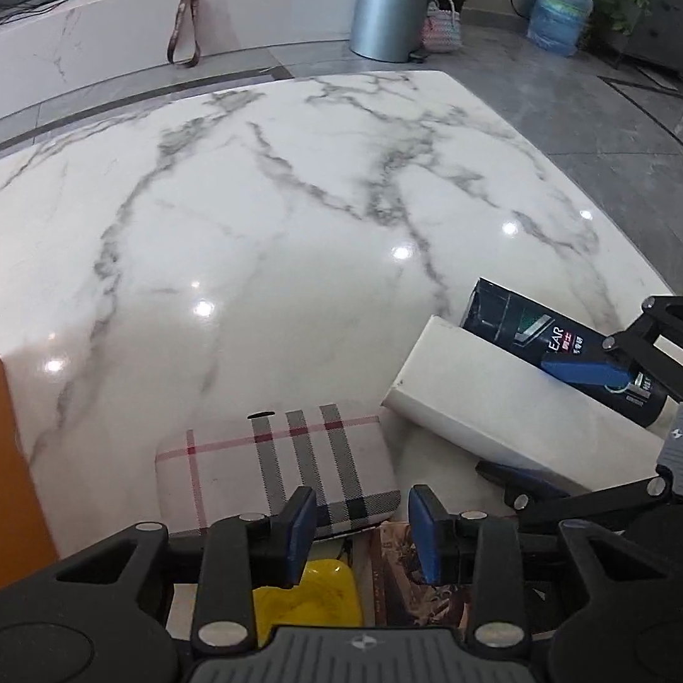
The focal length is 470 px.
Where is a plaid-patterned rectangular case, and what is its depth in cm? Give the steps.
Position in the image: (239, 466)
Edges: (158, 492), (390, 462)
Size in pixels = √((390 − 158)² + (492 − 462)²) = 234 px
Real size ≈ 10.3 cm
Depth = focal length × real size ÷ size in pixels = 470 × 10.3 ÷ 234 = 20.7 cm
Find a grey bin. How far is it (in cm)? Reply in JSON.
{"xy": [390, 11], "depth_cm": 116.2}
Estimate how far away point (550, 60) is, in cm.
169.1
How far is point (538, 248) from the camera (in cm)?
32.7
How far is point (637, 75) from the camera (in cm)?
196.0
